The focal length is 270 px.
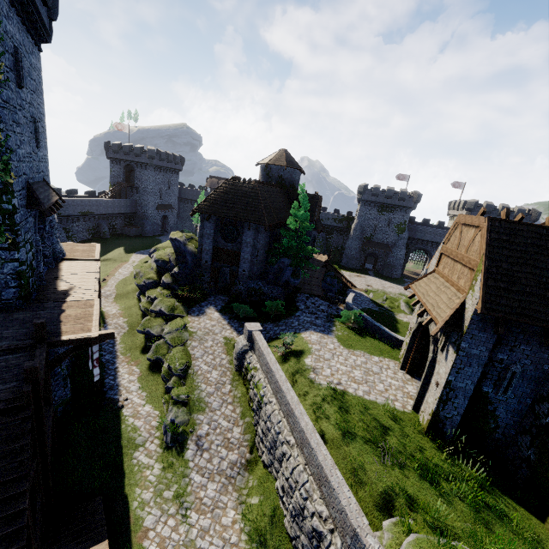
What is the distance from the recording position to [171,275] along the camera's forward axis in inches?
1003

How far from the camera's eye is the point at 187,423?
48.6 feet

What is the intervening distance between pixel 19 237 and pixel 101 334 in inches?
237

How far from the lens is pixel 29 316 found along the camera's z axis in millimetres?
12625

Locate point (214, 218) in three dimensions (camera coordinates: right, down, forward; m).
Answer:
(-5.41, -5.03, 24.58)

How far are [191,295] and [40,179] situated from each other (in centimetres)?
1234

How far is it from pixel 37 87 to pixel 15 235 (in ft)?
34.4

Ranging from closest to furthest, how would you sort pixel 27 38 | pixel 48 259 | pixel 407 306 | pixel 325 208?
pixel 27 38 < pixel 48 259 < pixel 407 306 < pixel 325 208

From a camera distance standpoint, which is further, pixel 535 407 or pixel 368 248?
pixel 368 248

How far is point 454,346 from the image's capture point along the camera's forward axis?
1077 centimetres

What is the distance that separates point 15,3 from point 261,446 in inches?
902

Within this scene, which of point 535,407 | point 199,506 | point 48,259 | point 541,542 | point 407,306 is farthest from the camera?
point 407,306

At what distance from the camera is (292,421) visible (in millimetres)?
11914

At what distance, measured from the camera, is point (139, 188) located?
5606cm

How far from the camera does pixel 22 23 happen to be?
13.5 m

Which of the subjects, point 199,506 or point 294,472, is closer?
point 294,472

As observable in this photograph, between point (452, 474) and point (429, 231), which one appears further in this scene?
point (429, 231)

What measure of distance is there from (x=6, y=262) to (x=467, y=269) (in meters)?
20.2

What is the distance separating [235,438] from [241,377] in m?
3.64

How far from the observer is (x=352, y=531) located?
802 centimetres

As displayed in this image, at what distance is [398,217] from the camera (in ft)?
180

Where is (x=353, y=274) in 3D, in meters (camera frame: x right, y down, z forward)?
(15.09, 0.08, 52.22)

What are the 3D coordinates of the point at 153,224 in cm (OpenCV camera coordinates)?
(-2578, -1073, 5872)
